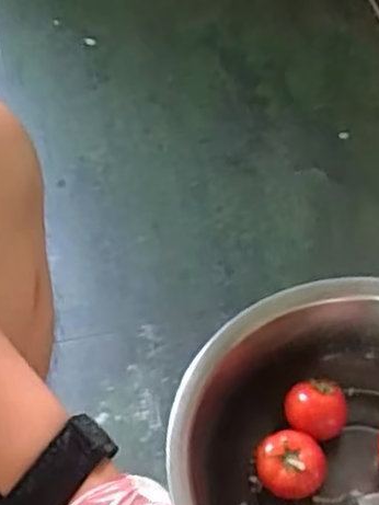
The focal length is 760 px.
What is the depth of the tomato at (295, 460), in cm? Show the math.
Endpoints: (255, 463), (326, 463)
True span ≈ 7.3 cm
Span in pixels = 326 − 255 = 71 px
Depth = focal length × true span ÷ span in pixels = 760 × 7.3 ÷ 71 = 78.1 cm
